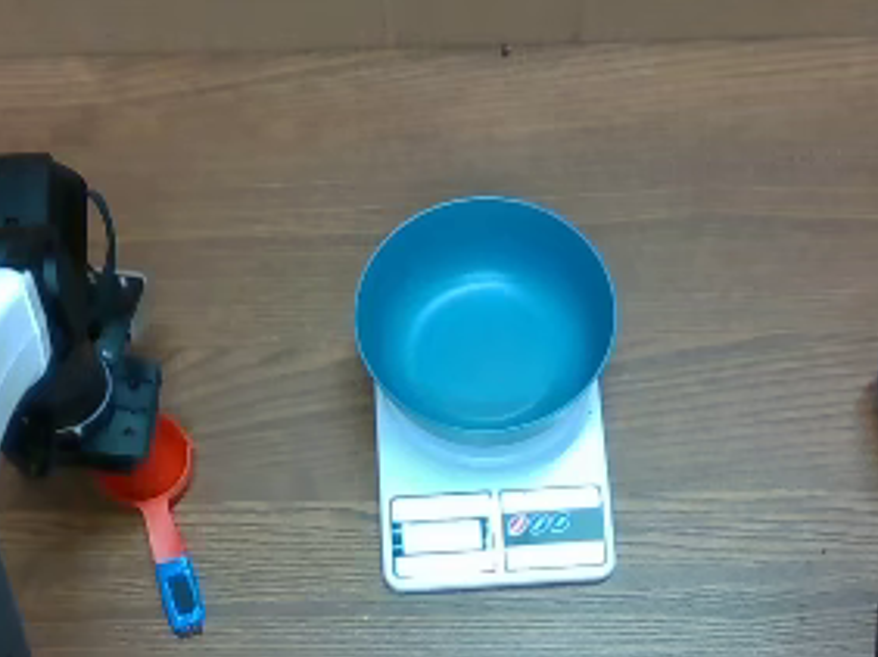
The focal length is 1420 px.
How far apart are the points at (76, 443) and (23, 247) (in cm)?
19.4
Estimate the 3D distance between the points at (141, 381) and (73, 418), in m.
0.06
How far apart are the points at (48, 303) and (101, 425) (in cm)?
16.4
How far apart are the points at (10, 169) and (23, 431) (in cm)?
16.3
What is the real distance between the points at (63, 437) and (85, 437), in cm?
1.4
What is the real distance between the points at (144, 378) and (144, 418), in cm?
2.7
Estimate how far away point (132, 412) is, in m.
0.87
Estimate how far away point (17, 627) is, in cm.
56.9
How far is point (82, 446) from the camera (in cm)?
85.9
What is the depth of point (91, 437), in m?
0.86
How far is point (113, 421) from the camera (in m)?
0.86
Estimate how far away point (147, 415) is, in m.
0.87
